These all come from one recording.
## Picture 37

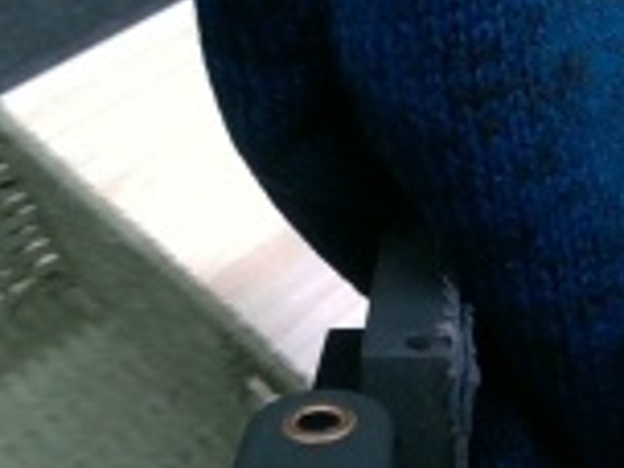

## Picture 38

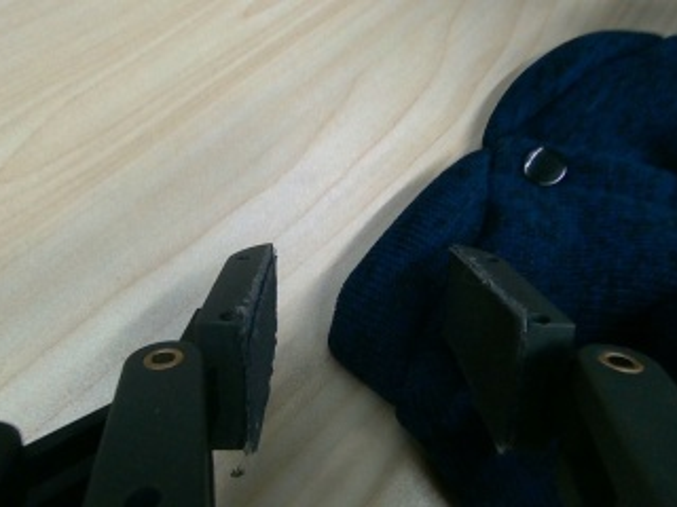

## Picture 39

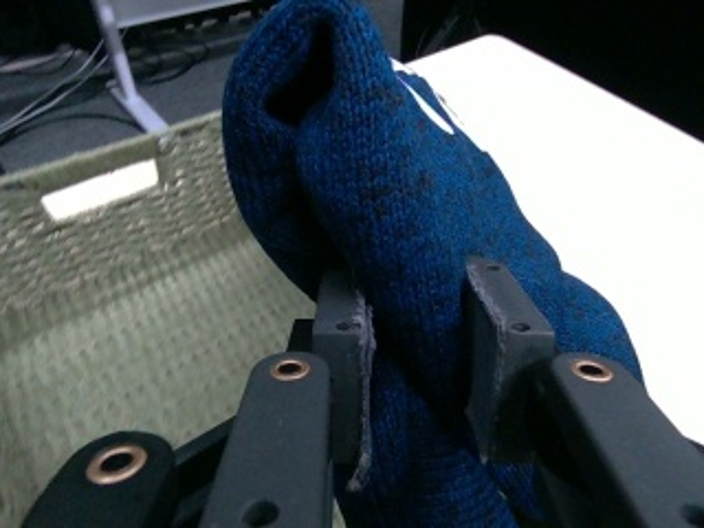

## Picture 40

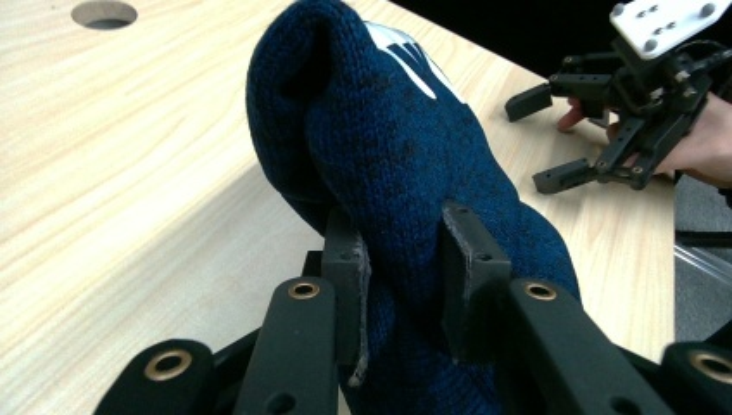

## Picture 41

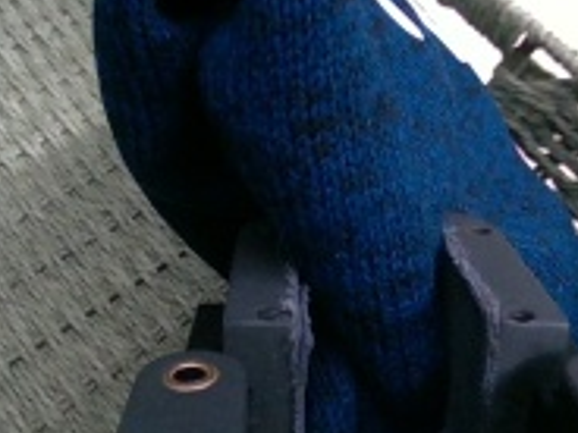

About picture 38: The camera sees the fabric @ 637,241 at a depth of 0.10 meters.
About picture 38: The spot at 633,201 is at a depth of 0.11 meters.
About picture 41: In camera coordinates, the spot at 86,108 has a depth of 0.30 meters.
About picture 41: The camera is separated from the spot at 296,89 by 0.08 meters.
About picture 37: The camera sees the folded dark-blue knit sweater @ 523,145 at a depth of 0.08 meters.
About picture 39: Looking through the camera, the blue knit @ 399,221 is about 0.09 meters away.
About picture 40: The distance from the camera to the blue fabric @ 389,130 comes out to 0.08 meters.
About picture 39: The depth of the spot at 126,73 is 1.62 meters.
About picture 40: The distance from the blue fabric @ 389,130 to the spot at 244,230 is 0.17 meters.
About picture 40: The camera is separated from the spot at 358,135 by 0.08 meters.
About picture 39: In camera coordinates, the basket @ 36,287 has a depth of 0.38 meters.
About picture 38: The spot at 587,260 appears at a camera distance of 0.10 meters.
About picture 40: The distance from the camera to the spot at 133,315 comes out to 0.19 meters.
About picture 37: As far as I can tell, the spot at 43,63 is 1.62 meters from the camera.
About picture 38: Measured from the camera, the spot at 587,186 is 0.12 meters away.
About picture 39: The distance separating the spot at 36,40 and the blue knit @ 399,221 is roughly 2.30 meters.
